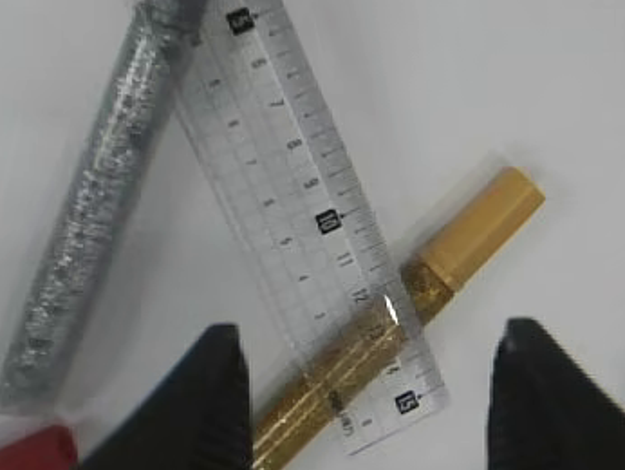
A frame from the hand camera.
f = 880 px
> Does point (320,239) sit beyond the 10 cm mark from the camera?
yep
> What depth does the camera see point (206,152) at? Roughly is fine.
21 cm
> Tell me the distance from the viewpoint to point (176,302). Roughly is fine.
22 cm
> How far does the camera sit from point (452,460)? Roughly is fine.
24 cm
